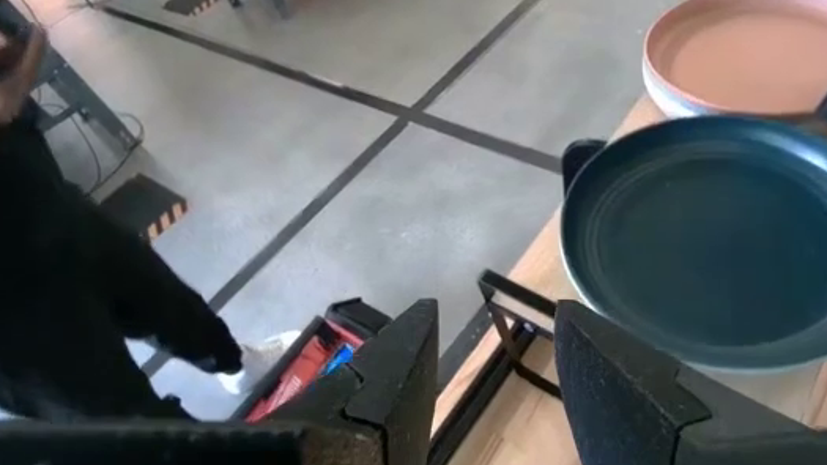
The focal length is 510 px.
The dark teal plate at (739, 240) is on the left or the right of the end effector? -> right
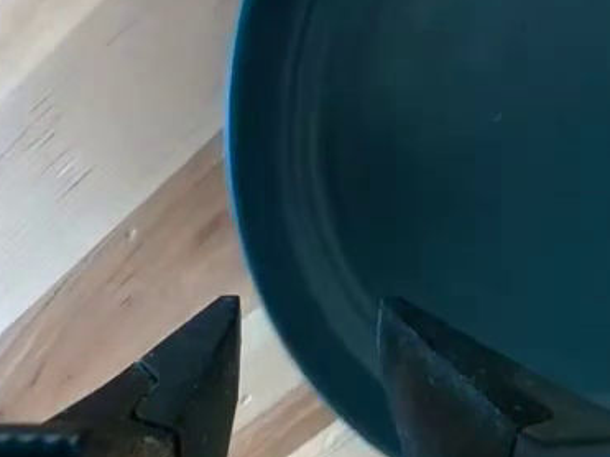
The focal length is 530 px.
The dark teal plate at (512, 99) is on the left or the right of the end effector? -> right
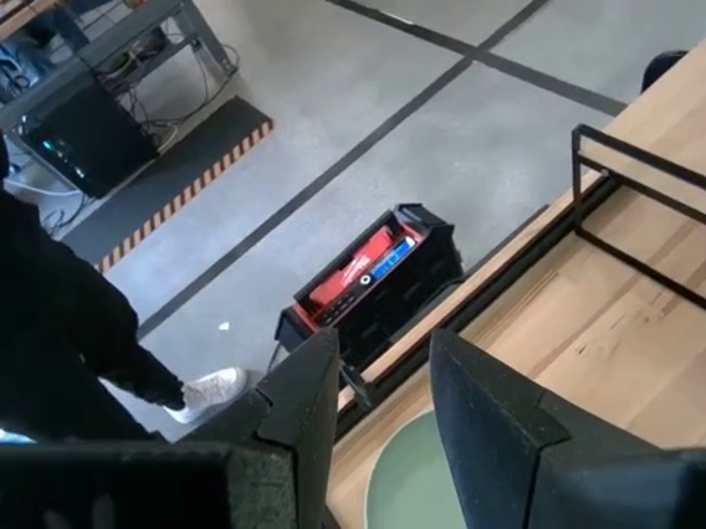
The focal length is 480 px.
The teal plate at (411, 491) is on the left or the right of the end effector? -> right
